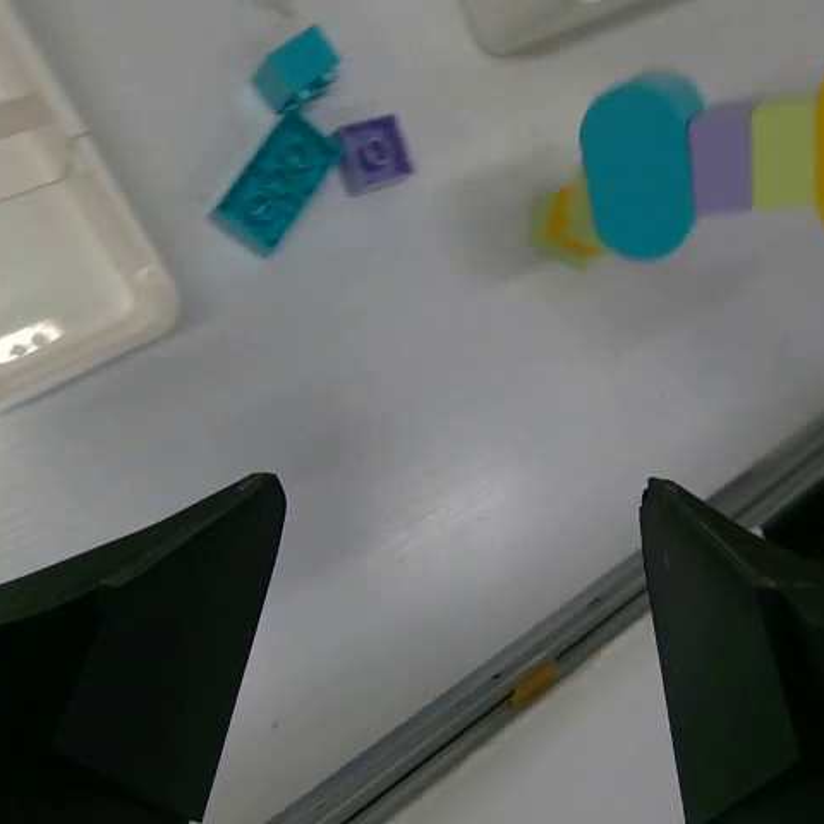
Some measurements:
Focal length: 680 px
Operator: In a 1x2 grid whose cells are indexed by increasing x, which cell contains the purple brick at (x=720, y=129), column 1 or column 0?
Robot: column 1
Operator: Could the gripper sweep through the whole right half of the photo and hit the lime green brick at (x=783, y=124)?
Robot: yes
